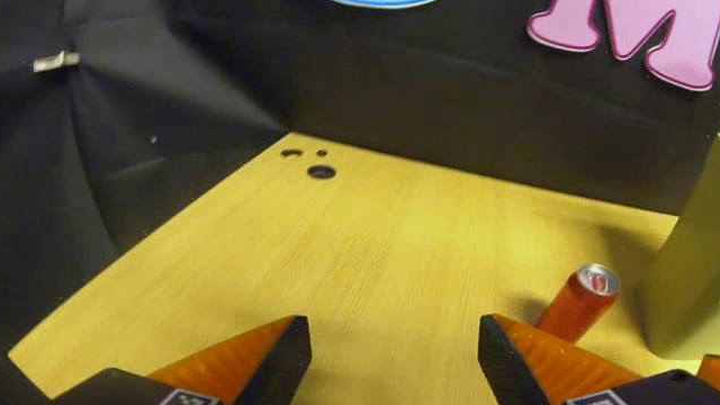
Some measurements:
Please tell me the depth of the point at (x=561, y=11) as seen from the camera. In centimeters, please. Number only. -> 39.9
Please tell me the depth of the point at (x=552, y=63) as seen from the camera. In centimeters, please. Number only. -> 46.3
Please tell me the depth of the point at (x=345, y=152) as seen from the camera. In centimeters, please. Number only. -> 74.2
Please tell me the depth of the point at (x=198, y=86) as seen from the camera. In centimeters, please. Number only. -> 65.6
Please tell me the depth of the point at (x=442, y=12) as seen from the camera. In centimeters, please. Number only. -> 46.7
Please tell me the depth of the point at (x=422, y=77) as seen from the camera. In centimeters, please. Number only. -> 55.6
